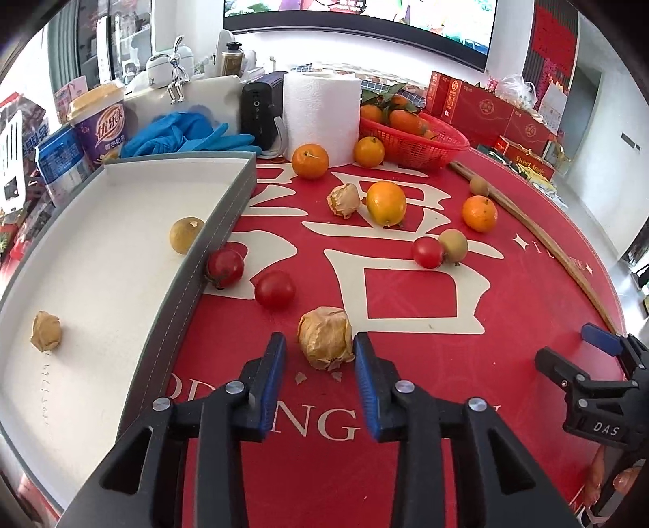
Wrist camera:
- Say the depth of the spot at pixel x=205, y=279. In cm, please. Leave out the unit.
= 14.6
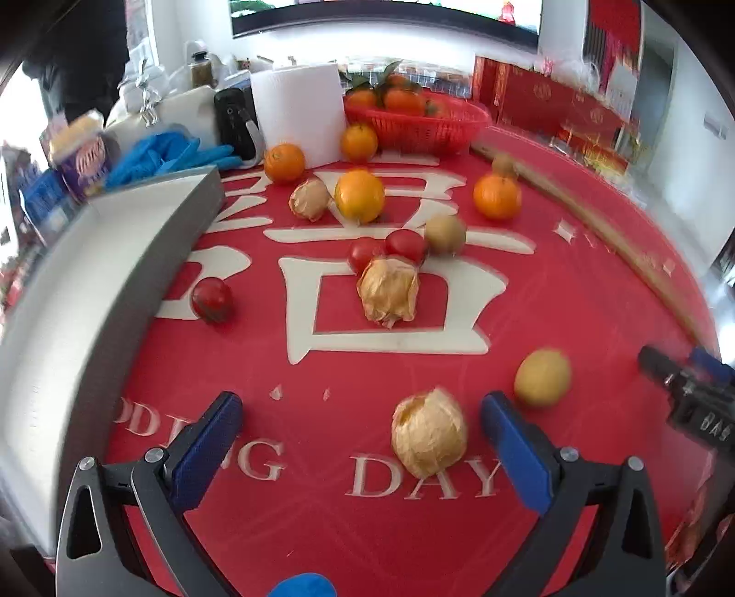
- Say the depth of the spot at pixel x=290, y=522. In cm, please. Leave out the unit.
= 8.5
